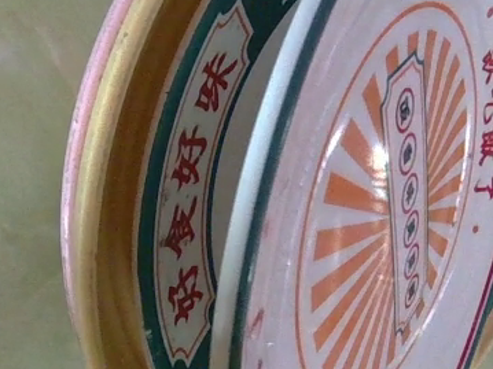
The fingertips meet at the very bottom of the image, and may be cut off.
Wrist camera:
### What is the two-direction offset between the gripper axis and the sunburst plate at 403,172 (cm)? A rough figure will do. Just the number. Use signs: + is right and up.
[4, 1]

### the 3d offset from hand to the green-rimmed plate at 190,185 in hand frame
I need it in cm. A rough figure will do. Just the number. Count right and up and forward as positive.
[-1, 2, 3]

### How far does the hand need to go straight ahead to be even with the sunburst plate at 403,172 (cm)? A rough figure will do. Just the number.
6

